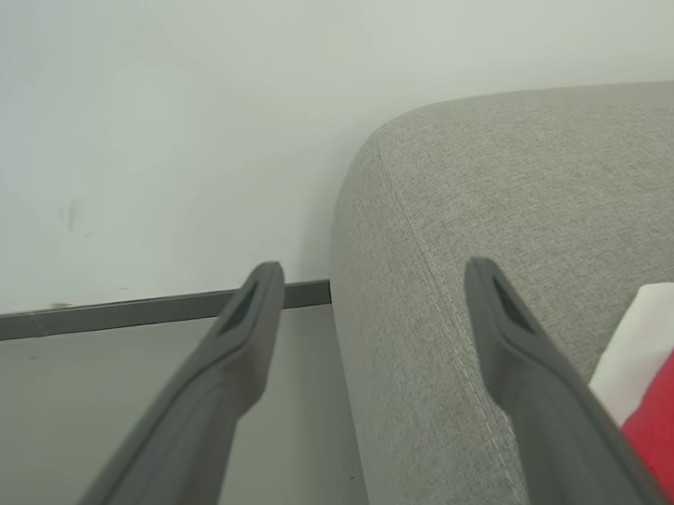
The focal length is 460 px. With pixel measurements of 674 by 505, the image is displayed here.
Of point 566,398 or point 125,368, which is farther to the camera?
point 125,368

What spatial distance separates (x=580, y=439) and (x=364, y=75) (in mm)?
424

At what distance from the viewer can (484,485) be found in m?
0.168

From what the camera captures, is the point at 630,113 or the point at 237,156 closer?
the point at 630,113

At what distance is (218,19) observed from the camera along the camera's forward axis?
1.278 ft

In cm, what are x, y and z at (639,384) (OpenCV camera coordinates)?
(10.6, 4.6, 15.3)

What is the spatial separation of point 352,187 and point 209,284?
1.017ft

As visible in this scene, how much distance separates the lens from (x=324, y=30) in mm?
405

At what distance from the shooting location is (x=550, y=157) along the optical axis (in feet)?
0.867

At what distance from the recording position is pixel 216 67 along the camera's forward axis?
41.6cm

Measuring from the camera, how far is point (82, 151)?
45.3 cm

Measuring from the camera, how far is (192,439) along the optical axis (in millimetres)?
67

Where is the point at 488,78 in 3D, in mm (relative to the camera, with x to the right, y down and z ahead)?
(153, -175, 452)

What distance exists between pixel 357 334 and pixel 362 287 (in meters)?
0.033

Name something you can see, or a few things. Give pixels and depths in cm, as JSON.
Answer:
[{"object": "dark baseboard", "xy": [35, 321], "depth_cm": 59.4}, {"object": "pale wall", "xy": [126, 94], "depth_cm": 42.2}]

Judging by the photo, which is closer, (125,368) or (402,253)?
(402,253)

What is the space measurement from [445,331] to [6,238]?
1.690 feet

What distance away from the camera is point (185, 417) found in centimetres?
6.9
